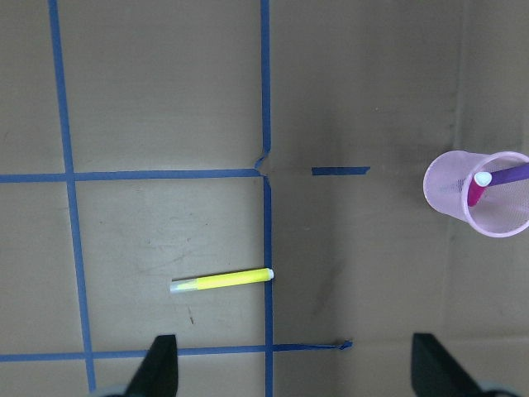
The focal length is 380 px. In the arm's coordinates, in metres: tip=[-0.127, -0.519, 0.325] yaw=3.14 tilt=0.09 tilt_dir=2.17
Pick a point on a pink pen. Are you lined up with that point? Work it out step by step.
Pink pen: at (482, 179)
Spot straight below the gripper: (264, 200)
Offset right in the image ≈ 0.207 m
Offset up in the image ≈ 0.036 m
Image right, in the arm's axes = (cos(yaw), sin(yaw)) = (cos(3.14), sin(3.14)) = (-1.000, 0.002)
Image up, in the arm's axes = (-sin(yaw), cos(yaw)) = (-0.002, -1.000)
Move = offset right × image right + offset up × image up = 0.207 × (-1.000, 0.002) + 0.036 × (-0.002, -1.000) = (-0.207, -0.036) m
Goal = tip + move = (-0.127, -0.519) + (-0.207, -0.036) = (-0.334, -0.555) m
Length of the move = √((-0.207)² + (-0.036)²) = 0.210 m
Lined up (within 0.02 m)? 0.210 ≥ 0.02, so no
